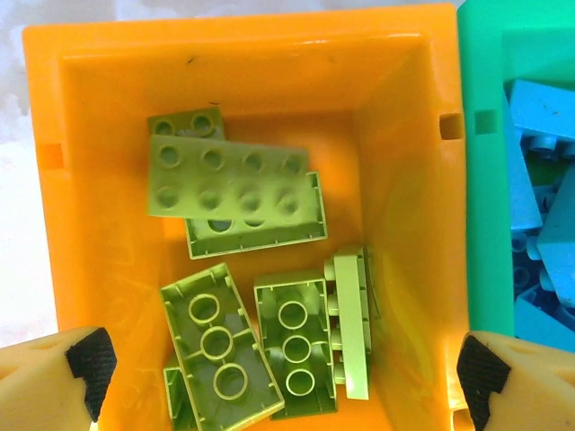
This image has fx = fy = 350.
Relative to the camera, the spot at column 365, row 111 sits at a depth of 6.0 in.
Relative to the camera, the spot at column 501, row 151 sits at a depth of 3.9 in.
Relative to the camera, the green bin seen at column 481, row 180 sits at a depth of 3.9 in.
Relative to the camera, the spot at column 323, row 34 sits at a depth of 3.8 in.
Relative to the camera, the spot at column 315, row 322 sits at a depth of 6.1 in.
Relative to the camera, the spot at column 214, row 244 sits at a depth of 6.3 in.
